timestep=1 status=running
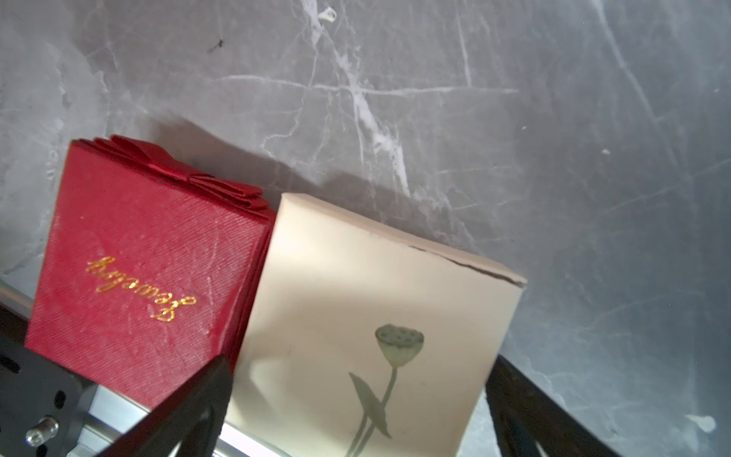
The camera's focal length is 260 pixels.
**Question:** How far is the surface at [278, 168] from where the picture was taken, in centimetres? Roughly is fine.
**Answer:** 13

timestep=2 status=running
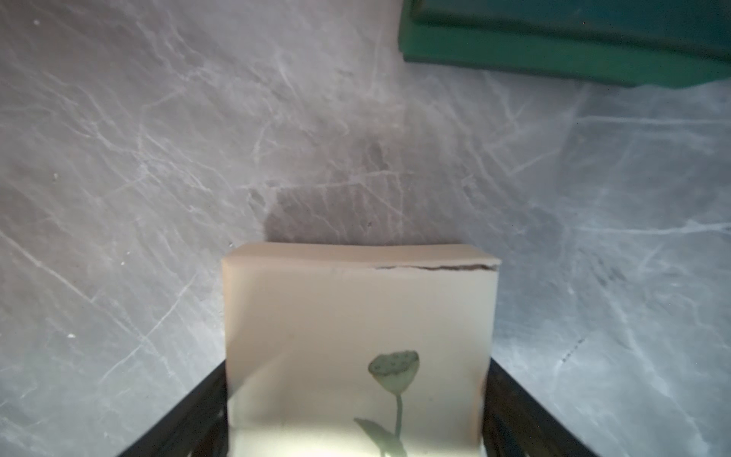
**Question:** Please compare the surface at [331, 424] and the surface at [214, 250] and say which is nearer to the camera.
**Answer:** surface at [331, 424]

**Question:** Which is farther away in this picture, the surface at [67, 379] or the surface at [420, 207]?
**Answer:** surface at [67, 379]

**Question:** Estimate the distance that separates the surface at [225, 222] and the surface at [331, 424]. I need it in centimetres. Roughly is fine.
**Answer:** 8

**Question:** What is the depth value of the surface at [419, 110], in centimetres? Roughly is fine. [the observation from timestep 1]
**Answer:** 12

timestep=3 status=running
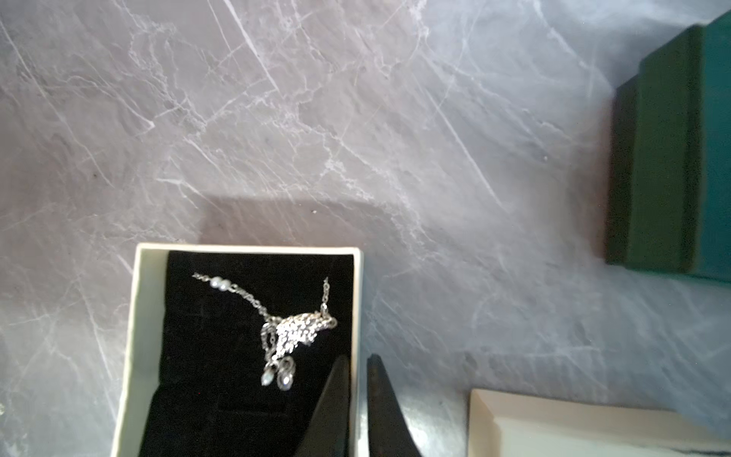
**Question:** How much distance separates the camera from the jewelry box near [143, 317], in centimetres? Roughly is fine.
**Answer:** 10

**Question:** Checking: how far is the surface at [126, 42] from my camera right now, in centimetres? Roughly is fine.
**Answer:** 14

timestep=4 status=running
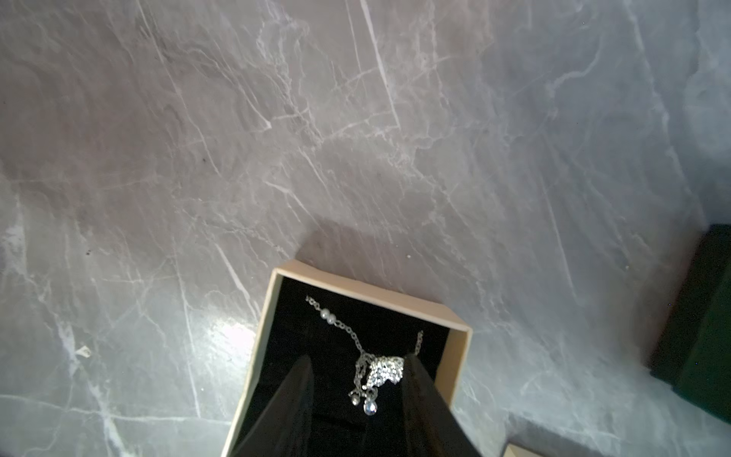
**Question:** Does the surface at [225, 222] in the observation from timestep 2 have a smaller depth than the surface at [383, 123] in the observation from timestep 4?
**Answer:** yes

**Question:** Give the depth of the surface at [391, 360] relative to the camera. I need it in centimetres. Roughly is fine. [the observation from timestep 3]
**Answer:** 12

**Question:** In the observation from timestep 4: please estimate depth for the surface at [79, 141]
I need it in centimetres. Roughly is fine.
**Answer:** 14

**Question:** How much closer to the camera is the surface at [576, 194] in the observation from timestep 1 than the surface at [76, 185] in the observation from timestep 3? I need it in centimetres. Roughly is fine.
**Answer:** 2

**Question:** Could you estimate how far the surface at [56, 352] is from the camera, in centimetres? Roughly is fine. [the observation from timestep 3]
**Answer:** 13

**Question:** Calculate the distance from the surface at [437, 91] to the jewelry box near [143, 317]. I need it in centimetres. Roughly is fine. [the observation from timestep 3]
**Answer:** 16

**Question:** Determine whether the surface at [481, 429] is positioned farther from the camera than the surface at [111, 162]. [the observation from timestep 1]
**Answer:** yes

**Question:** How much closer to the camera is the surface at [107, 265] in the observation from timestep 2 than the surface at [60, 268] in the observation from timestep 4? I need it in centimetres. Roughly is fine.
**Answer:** 3

